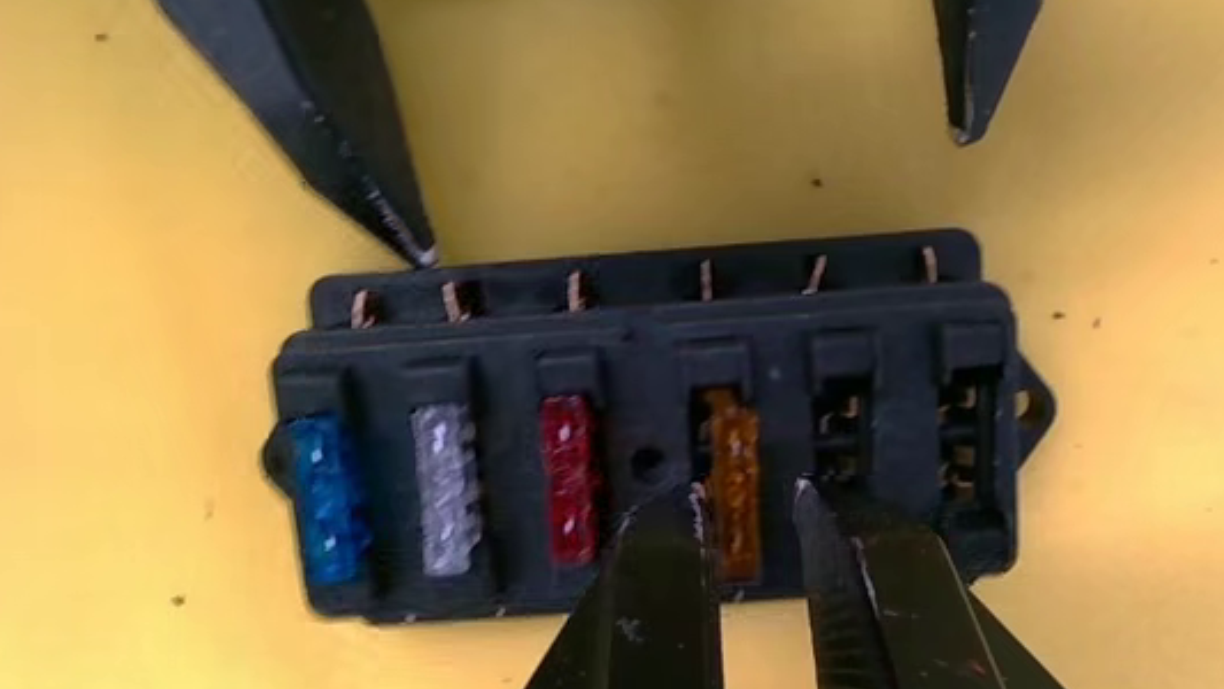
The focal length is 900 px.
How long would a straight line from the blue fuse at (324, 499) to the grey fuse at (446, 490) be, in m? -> 0.015m
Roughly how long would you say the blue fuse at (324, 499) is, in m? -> 0.021m
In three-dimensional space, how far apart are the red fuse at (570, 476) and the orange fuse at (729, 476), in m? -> 0.019m
